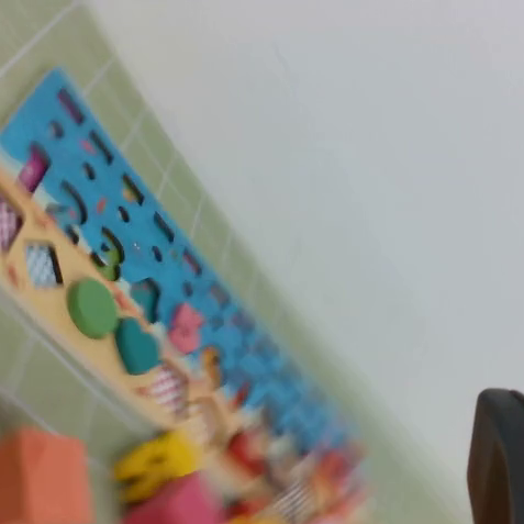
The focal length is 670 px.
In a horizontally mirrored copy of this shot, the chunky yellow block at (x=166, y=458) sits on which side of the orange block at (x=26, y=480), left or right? left
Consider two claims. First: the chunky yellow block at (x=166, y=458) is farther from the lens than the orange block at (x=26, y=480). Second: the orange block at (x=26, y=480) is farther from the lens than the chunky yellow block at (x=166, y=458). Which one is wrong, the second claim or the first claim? the second claim
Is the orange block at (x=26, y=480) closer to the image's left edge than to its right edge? yes
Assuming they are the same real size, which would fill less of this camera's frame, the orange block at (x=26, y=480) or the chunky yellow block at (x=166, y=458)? the chunky yellow block
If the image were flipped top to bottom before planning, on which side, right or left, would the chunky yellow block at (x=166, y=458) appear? left
